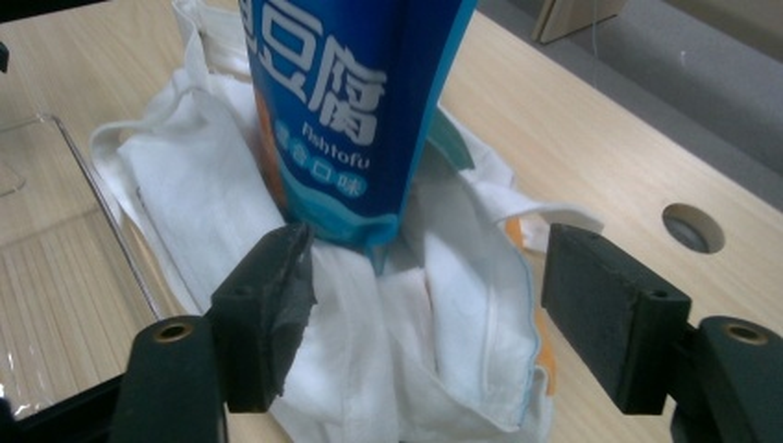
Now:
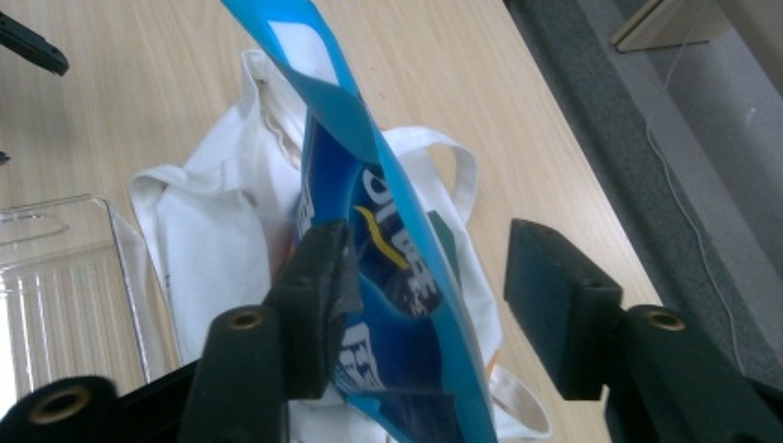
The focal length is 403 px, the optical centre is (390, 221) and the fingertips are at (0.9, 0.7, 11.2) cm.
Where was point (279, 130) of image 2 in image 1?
[229, 73]
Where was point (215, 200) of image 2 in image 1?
[176, 130]
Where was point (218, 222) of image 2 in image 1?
[185, 143]
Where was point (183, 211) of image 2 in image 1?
[146, 146]
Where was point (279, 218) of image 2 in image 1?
[247, 125]
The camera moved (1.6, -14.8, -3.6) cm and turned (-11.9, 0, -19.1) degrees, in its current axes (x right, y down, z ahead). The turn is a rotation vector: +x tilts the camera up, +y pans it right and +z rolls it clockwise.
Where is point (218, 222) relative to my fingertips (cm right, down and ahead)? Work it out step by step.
Match in image 1: (185, 143)
Lens distortion: small
Corrected for the turn = (185, 143) rotated by (11.9, 0, 19.1) degrees = (222, -18)
Disparity in y = -18 - 222 = -240 px
Pixels from centre = -18 - 221 = -239 px
Depth = (focal length × move down - pixels from centre × move ahead) / disparity = (403 × (-14.8) - (-239) × (-3.6)) / (-240) = (-5964.4 - 860.4) / (-240) = -6824.8 / (-240) = 28.4 cm
Right of the camera = (x - centre x) × depth / focal length = (218 - 390) × 28.4 / 403 = -12.1 cm
Down from the camera = (y - centre y) × depth / focal length = (222 - 221) × 28.4 / 403 = 0.1 cm
From the fingertips = (right, down, depth) - fingertips = (-12.1, 0.1, 28.4) - (0.9, 0.7, 11.2) = (-13.0, -0.6, 17.2) cm
Between the fingers? no
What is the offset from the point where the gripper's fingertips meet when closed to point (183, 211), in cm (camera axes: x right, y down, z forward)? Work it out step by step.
Match in image 1: (146, 146)
Lens distortion: small
Corrected for the turn = (146, 146) rotated by (11.9, 0, 19.1) degrees = (181, -29)
Disparity in y = -29 - 211 = -240 px
Pixels from centre = -29 - 221 = -250 px
Depth = (focal length × move down - pixels from centre × move ahead) / disparity = (403 × (-14.8) - (-250) × (-3.6)) / (-240) = (-5964.4 - 900) / (-240) = -6864.4 / (-240) = 28.6 cm
Right of the camera = (x - centre x) × depth / focal length = (183 - 390) × 28.6 / 403 = -14.7 cm
Down from the camera = (y - centre y) × depth / focal length = (211 - 221) × 28.6 / 403 = -0.7 cm
From the fingertips = (right, down, depth) - fingertips = (-14.7, -0.7, 28.6) - (0.9, 0.7, 11.2) = (-15.6, -1.4, 17.4) cm
Between the fingers? no
